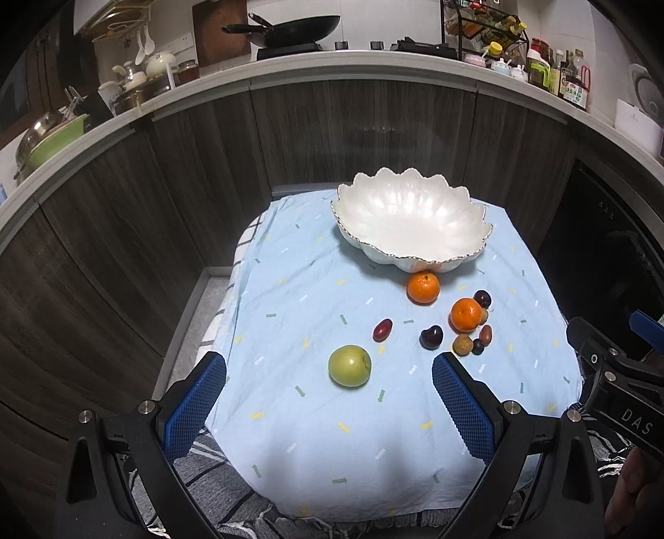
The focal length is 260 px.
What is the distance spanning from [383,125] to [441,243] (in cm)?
36.9

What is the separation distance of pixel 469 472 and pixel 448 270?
282 millimetres

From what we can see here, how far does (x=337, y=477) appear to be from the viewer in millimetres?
212

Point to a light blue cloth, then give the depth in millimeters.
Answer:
(332, 414), 262 millimeters

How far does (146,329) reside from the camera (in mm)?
660

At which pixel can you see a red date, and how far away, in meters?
[382, 329], 0.320 meters

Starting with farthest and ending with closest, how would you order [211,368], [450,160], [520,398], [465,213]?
[450,160], [465,213], [520,398], [211,368]

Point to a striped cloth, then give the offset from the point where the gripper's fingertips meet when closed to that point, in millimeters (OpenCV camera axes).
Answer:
(216,489), offset (-118, 183, 52)

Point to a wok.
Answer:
[290,29]

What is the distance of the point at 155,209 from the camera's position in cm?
68.2

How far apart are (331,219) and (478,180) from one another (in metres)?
0.512

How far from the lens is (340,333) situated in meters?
0.335

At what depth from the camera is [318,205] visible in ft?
1.781

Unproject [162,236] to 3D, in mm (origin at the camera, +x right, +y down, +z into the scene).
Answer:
(-572, -158, 734)

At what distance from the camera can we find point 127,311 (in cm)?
57.6

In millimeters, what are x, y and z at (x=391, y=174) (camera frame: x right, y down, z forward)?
(135, -232, 504)

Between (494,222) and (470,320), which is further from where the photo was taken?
(494,222)

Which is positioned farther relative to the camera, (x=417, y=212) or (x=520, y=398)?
(x=417, y=212)

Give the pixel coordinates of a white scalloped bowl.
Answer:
(410, 219)

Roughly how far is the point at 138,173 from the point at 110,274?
317 mm

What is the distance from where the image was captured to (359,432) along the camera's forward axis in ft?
0.803

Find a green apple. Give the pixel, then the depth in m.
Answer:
(350, 365), 0.263 m

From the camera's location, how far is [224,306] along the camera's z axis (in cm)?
37.5
